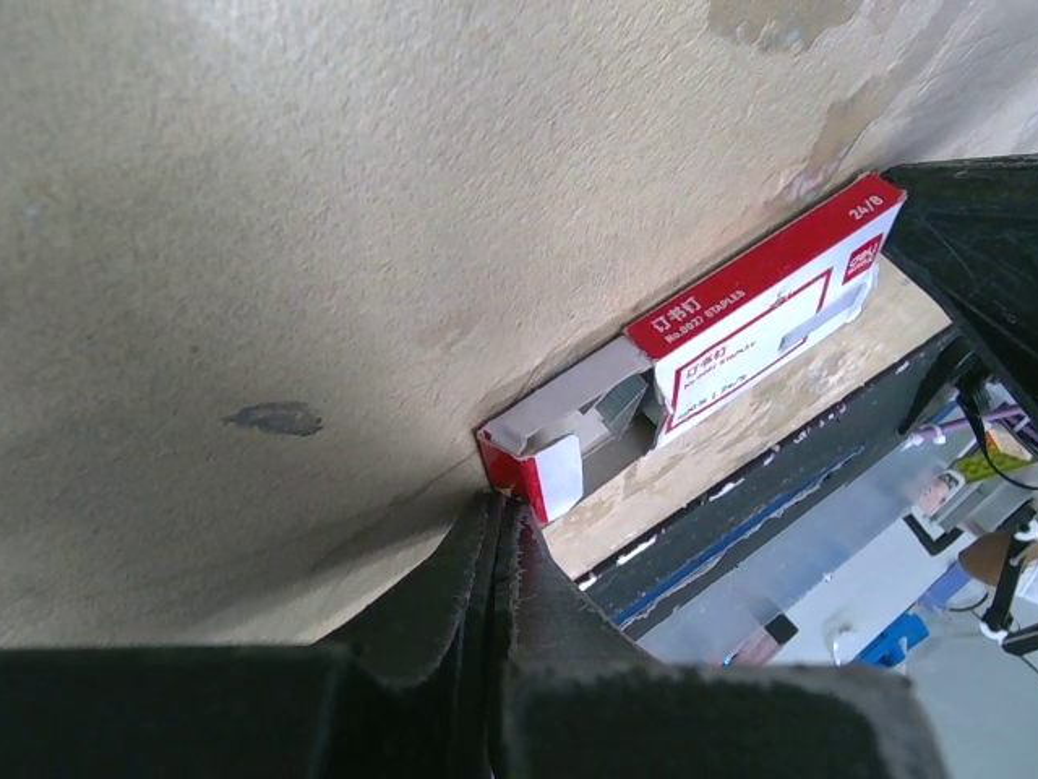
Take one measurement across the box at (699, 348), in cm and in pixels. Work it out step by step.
Real size ≈ 10.2 cm
Edge pixels: (496, 488), (894, 216)
Apparent size = √((894 − 496)² + (488 − 216)²) = 482 px
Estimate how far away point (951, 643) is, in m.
2.887
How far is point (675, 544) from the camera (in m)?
0.273
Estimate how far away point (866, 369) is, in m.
0.284
